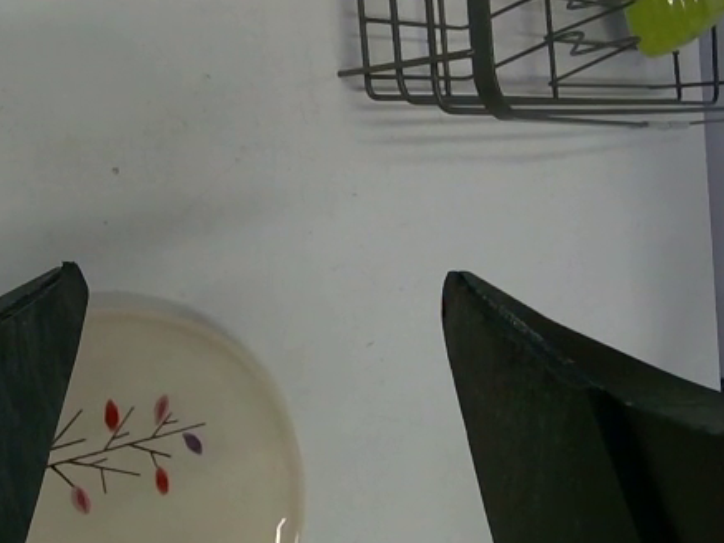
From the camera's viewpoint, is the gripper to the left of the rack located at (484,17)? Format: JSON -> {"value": true}
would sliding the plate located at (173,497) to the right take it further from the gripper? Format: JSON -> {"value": false}
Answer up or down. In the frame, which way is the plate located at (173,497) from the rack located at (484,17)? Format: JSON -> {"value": "down"}
